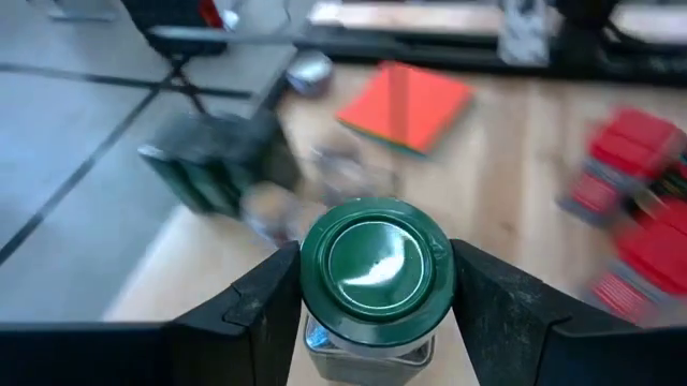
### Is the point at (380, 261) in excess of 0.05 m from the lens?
yes

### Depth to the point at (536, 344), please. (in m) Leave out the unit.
0.061

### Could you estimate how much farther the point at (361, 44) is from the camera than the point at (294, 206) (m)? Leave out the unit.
0.245

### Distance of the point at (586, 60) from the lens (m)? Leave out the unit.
0.405

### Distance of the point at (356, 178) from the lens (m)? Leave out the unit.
0.267

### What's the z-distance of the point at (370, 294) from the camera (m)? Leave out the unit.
0.088

